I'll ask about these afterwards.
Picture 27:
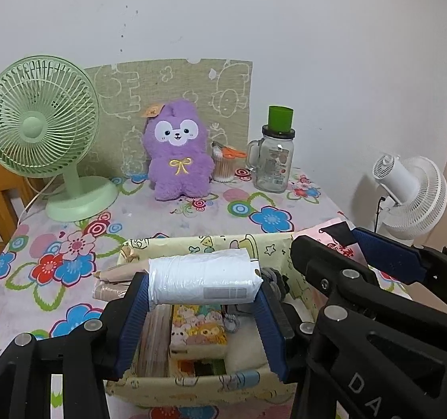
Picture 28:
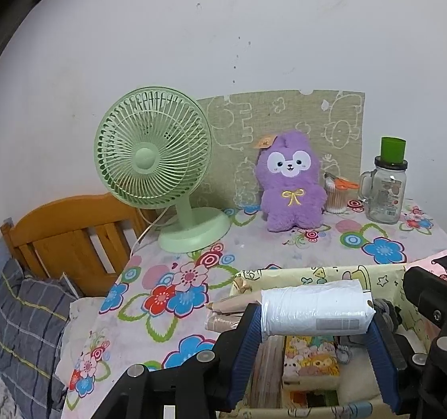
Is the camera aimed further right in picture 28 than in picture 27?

No.

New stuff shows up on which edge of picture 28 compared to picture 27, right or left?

Left.

